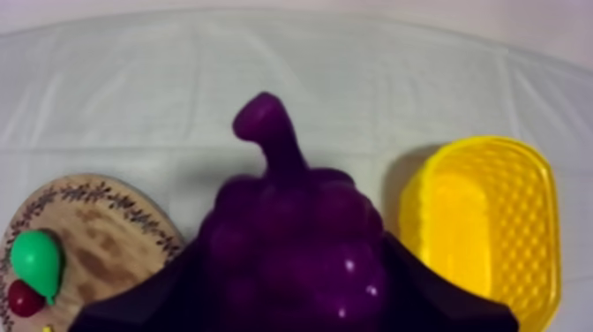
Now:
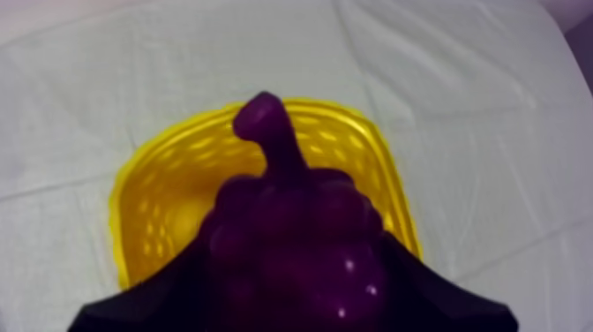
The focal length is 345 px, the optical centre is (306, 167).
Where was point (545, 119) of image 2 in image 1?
out of view
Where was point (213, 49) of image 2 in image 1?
[433, 81]
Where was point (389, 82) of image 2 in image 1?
[536, 139]
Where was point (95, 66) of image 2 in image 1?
[340, 64]
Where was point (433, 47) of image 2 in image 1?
[564, 118]
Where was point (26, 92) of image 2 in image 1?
[267, 63]
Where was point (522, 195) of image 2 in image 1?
out of view
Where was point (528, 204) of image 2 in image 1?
out of view
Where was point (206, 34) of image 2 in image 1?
[429, 68]
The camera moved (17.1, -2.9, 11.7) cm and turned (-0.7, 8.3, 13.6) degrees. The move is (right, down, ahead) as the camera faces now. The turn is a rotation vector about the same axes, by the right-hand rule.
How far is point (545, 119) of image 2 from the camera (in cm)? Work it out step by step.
Same point in image 1: out of view, so can't triangulate
Depth ≈ 40.0 cm
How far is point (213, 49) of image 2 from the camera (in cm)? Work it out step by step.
Same point in image 1: (433, 81)
Lens distortion: too large to triangulate
Depth ≈ 32.7 cm
